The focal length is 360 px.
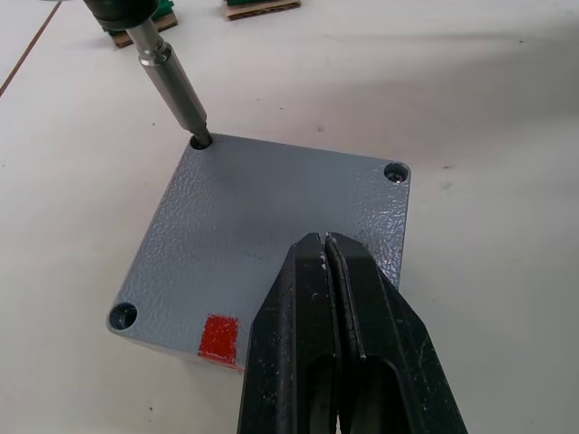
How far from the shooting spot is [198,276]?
99 millimetres

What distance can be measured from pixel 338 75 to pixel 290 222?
13.7 cm

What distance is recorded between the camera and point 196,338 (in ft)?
0.301

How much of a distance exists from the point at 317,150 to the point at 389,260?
1.68 inches

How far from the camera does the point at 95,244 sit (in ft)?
0.550

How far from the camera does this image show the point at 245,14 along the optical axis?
9.38 inches

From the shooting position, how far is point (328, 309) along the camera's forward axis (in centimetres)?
6.5

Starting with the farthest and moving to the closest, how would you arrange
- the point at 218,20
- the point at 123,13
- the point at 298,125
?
the point at 218,20, the point at 298,125, the point at 123,13

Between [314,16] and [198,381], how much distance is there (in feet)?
0.742

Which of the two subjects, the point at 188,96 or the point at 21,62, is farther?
the point at 21,62

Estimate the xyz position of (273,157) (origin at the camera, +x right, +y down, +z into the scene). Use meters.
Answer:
(-0.005, -0.019, 0.117)

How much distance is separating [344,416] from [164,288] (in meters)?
0.058

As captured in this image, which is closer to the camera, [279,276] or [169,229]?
[279,276]

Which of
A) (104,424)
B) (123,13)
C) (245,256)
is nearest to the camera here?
(123,13)

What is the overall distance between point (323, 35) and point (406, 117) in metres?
0.082

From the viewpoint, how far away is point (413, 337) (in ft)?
0.204

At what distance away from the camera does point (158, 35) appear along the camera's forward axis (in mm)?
88

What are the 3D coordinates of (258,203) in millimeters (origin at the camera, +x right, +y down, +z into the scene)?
(-9, -4, 109)

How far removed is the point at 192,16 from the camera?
242mm

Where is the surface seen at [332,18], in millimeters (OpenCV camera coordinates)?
(28, -130, 236)

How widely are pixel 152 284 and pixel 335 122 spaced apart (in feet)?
0.439

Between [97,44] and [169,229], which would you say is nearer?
[169,229]

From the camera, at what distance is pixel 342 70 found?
21.3 cm
